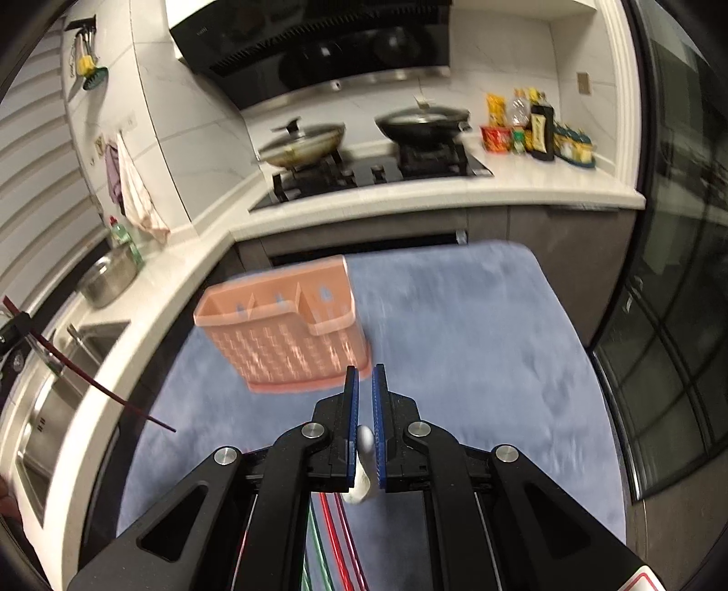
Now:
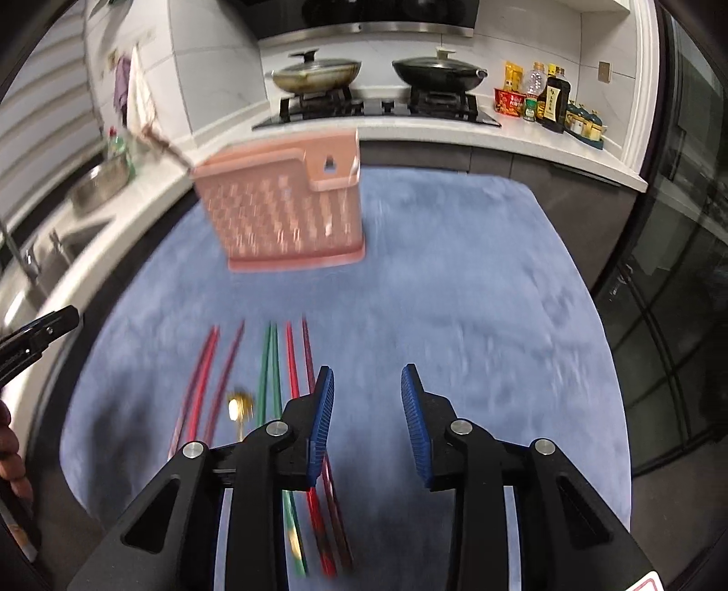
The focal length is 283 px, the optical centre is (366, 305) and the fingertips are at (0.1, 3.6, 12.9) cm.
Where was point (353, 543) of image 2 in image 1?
out of view
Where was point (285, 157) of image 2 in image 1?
[281, 311]
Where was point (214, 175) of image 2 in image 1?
[218, 326]
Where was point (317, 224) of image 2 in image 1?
[323, 357]
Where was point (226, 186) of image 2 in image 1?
[231, 332]
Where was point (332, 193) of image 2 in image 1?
[332, 334]
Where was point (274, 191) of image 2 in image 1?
[276, 336]
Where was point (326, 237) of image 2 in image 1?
[333, 365]
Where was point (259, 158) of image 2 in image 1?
[256, 312]
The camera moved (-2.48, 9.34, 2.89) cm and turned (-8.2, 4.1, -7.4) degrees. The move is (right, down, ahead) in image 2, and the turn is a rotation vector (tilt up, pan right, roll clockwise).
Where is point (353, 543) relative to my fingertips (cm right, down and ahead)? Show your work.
In image 1: out of view, so can't triangulate
Estimated depth ≈ 15.3 cm
Right of the camera ≈ -0.9 cm
Down from the camera ≈ 17.5 cm
Offset = (right, down, depth) − fingertips = (-0.9, 17.5, 15.3) − (0.1, 3.6, 12.9) = (-1.0, 13.9, 2.4) cm
Between the fingers? no
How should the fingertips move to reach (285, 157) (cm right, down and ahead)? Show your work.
In image 1: (281, 311)
Lens distortion: too large to triangulate
Estimated depth ≈ 23.0 cm
Right of the camera ≈ -7.5 cm
Down from the camera ≈ -13.9 cm
Offset = (right, down, depth) − fingertips = (-7.5, -13.9, 23.0) − (0.1, 3.6, 12.9) = (-7.6, -17.5, 10.1) cm
Between the fingers? no
